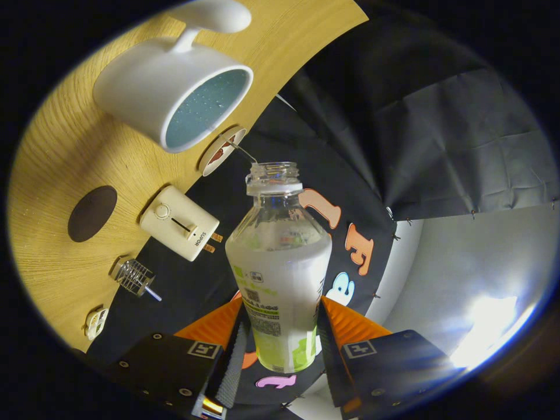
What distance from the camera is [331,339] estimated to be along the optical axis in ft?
0.249

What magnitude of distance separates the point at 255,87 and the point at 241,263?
1.324 ft

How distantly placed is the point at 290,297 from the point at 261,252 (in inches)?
1.32

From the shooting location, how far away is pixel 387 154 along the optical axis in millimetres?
967

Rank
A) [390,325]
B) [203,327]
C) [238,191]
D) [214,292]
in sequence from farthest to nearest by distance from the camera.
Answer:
1. [390,325]
2. [238,191]
3. [214,292]
4. [203,327]

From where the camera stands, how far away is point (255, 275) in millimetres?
87

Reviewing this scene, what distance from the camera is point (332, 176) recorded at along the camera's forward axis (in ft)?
3.392

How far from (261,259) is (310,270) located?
24 millimetres

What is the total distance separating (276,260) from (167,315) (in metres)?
0.655

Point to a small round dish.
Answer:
(221, 151)

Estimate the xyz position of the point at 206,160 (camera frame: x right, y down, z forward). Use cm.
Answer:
(-17.7, -13.7, 42.3)

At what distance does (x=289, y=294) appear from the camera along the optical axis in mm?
89

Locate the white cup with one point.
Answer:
(172, 88)

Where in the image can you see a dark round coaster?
[91, 214]

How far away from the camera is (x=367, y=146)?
0.979 metres

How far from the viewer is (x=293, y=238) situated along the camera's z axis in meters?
0.090

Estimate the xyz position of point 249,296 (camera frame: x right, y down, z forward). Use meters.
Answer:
(-0.017, 0.055, 0.096)

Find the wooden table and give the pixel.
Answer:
[58, 158]

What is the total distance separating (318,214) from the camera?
92.0 cm

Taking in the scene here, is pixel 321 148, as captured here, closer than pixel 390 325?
Yes

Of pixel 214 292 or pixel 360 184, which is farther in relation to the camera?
pixel 360 184
